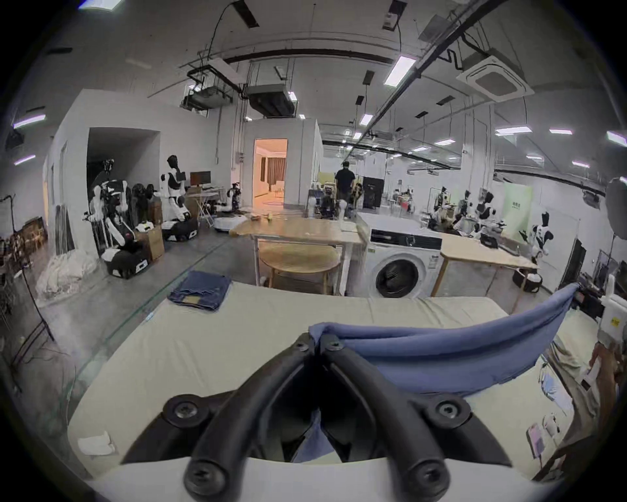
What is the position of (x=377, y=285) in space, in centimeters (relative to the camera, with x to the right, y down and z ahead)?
(47.8, 25.9, 134.0)

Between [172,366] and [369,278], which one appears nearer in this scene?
[172,366]

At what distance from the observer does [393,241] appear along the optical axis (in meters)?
1.179

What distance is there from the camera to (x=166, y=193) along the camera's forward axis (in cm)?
247.5

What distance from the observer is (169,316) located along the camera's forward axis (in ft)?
1.980

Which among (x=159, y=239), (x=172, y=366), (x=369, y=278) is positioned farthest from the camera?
(x=159, y=239)

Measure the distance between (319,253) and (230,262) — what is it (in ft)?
4.322

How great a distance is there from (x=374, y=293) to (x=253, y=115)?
267.30 inches

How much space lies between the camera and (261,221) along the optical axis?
1.563 metres

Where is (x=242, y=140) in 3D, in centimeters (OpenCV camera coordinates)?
(-233.1, -365.6, 514.0)

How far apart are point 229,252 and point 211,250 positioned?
32.3 centimetres

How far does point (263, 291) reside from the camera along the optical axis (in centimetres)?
90.5

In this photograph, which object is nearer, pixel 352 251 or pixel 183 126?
pixel 352 251

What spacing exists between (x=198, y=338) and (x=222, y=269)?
1.753 metres

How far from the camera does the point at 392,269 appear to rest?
4.264 feet

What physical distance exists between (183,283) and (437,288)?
178.1 cm

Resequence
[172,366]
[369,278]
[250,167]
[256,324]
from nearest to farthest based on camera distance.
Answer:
1. [172,366]
2. [256,324]
3. [369,278]
4. [250,167]

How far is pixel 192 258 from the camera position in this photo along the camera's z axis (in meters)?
2.323

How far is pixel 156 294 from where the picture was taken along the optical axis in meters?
1.465

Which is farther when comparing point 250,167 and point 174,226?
point 250,167

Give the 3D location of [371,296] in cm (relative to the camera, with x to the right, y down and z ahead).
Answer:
(44.4, 34.7, 136.2)

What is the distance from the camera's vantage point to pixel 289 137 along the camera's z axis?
523.1 centimetres

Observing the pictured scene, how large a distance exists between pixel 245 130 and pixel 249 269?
5320 millimetres
